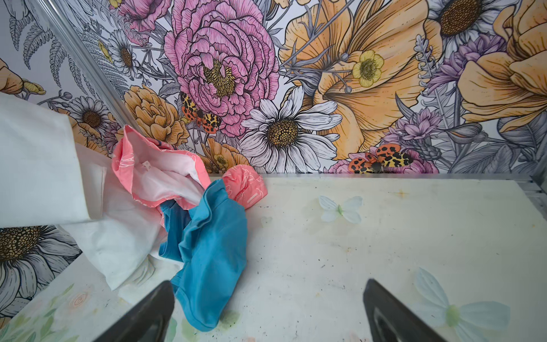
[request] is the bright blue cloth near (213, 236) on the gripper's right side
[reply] No.
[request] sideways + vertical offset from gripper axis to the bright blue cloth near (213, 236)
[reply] Left by 94mm, down by 149mm.
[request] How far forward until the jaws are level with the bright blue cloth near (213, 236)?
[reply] Approx. 202mm.
